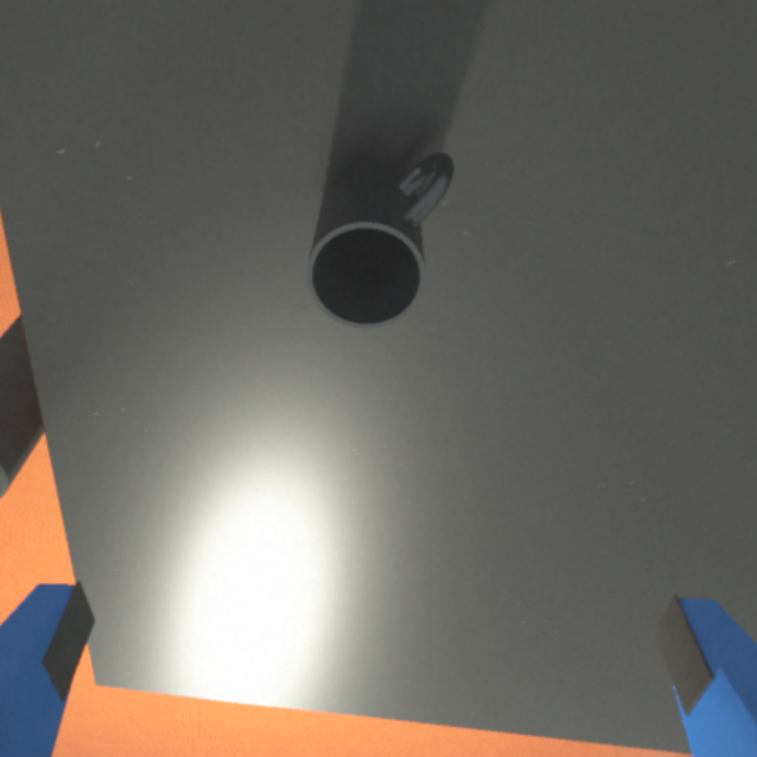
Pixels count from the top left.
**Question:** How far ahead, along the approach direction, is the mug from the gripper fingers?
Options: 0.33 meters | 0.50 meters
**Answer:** 0.33 meters

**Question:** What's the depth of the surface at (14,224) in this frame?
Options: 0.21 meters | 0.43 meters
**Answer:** 0.43 meters

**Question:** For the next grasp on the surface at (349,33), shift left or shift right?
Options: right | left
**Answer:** left

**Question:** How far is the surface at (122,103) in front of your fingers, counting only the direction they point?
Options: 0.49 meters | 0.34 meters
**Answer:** 0.34 meters

